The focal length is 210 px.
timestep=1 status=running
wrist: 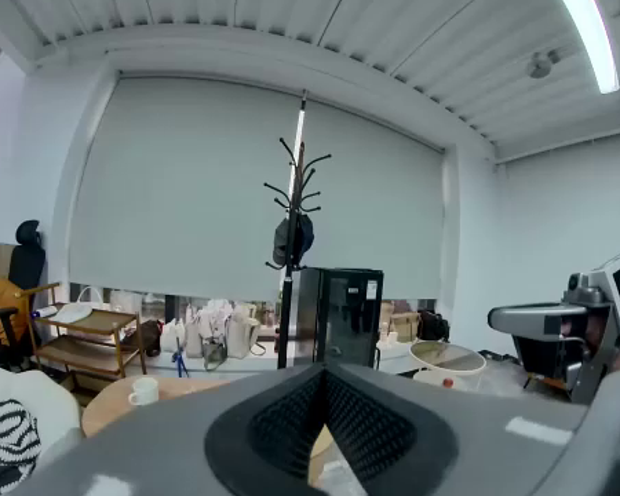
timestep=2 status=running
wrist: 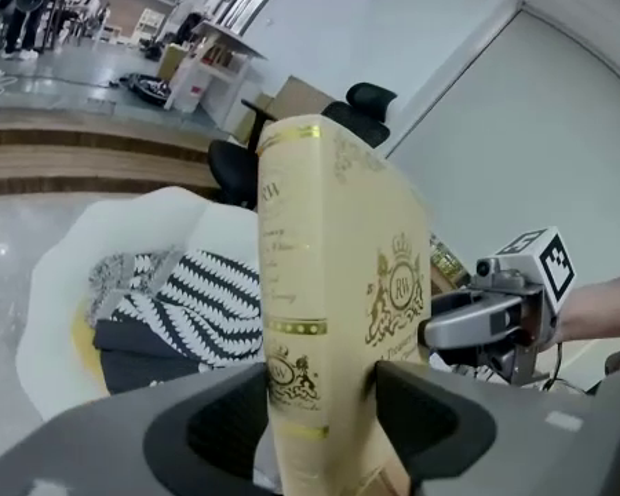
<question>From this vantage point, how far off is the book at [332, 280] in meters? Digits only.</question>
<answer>0.08</answer>
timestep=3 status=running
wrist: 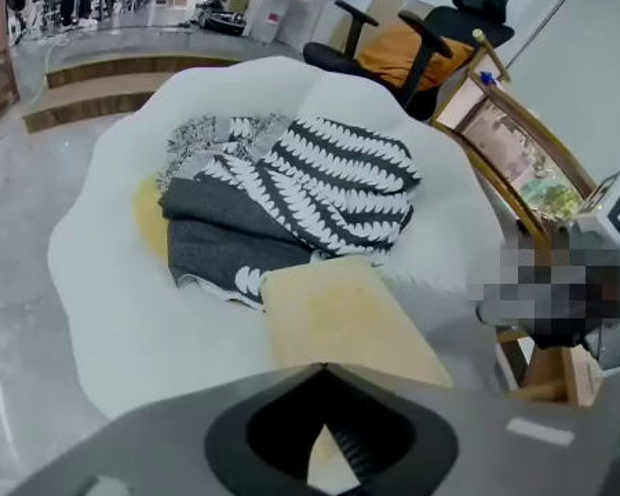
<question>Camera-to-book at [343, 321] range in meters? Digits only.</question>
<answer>0.23</answer>
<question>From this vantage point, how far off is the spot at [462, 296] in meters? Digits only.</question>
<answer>0.32</answer>
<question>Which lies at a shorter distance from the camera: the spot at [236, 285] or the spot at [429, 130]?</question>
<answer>spot at [236, 285]</answer>
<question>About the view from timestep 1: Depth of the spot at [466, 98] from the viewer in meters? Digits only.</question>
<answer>1.66</answer>
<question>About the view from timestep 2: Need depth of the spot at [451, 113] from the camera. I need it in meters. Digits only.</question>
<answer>0.99</answer>
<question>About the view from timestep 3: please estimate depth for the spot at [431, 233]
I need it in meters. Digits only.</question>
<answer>0.38</answer>
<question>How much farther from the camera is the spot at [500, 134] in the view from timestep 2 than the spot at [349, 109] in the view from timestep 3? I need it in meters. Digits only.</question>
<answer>0.38</answer>
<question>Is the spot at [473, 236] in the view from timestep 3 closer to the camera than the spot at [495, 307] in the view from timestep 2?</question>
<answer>no</answer>
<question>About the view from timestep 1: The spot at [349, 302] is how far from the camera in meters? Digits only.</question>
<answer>1.08</answer>
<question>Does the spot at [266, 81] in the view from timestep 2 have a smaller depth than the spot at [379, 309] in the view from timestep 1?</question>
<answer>no</answer>
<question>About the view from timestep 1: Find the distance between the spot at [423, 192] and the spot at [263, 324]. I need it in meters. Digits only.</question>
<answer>2.19</answer>
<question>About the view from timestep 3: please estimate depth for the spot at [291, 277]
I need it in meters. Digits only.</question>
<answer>0.27</answer>
